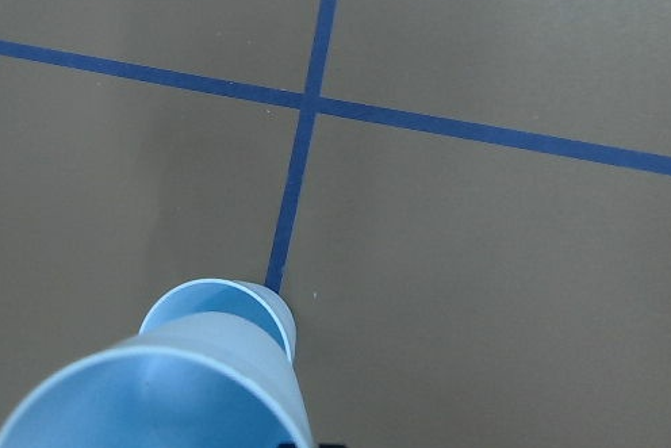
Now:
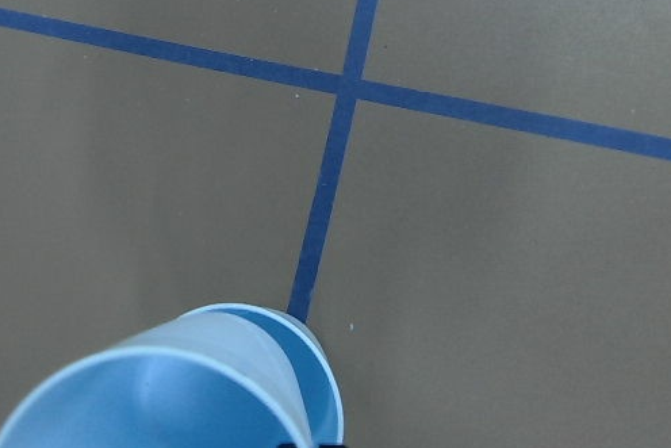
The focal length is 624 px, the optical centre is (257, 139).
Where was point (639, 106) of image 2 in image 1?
[541, 113]
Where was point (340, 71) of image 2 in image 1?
[302, 90]
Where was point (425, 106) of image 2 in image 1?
[370, 117]
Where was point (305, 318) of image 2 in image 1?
[278, 289]
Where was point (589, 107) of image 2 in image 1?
[500, 115]
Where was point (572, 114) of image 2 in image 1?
[488, 121]
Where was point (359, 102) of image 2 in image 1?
[318, 115]
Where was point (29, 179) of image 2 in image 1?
[58, 184]
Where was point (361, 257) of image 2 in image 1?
[321, 240]
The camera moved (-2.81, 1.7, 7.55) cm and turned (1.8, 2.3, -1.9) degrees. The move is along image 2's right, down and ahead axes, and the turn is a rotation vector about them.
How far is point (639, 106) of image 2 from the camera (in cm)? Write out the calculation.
In image 1: (541, 113)
Lens distortion: small
With the camera's turn undone = (541, 113) rotated by (-1.8, -2.3, 1.9) degrees = (512, 142)
Disparity in x = 512 − 639 = -127 px
Pixels from centre = 512 − 257 = 255 px
Depth = (focal length × move right − pixels from centre × move ahead) / disparity = (624 × (-2.81) − 255 × 7.55) / (-127) = (-1753.44 − 1925.25) / (-127) = -3678.69 / (-127) = 29.0 cm
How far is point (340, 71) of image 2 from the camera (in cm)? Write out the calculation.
In image 1: (302, 90)
Lens distortion: small
With the camera's turn undone = (302, 90) rotated by (-1.8, -2.3, 1.9) degrees = (278, 111)
Disparity in x = 278 − 340 = -62 px
Pixels from centre = 278 − 257 = 21 px
Depth = (focal length × move right − pixels from centre × move ahead) / disparity = (624 × (-2.81) − 21 × 7.55) / (-62) = (-1753.44 − 158.55) / (-62) = -1911.99 / (-62) = 30.8 cm
